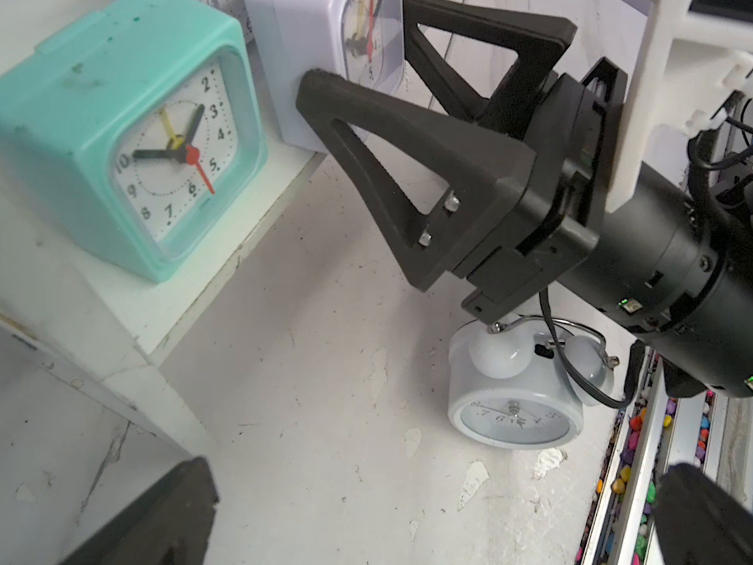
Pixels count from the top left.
Input: How far is the mint clock at (119, 121) displaced sideways from the gripper fingers? (in inches) Tell me briefly.
Output: Something like 3.0 inches left.
Input: How far is the mint clock at (119, 121) from the tool's pointing line, up or down, in the wrist camera image? (in inches) Tell me briefly.
Output: Move 2.4 inches up.
Input: Would moving the gripper 0.86 inches in its pointing direction leave it still before the mint clock at (119, 121)? Yes or no?
Output: Yes
